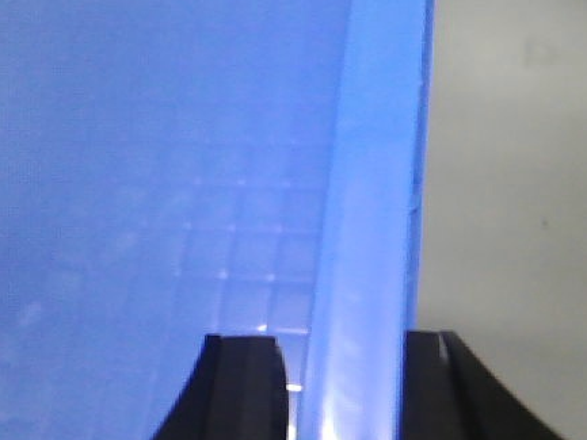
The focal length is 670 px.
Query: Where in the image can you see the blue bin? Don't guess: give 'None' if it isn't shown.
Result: column 92, row 163
